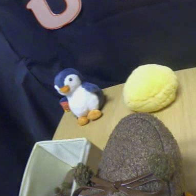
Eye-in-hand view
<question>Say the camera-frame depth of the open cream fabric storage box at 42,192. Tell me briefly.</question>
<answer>Estimated at 35.0 cm.</answer>
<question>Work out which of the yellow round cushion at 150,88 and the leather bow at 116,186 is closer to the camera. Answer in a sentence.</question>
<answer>That's the leather bow.</answer>
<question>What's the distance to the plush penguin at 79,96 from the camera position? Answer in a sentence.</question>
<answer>I'd say 59.8 cm.</answer>
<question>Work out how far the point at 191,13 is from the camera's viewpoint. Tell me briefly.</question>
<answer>About 45.7 cm.</answer>
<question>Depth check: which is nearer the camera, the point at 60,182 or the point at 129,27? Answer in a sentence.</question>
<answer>The closer one is the point at 60,182.</answer>
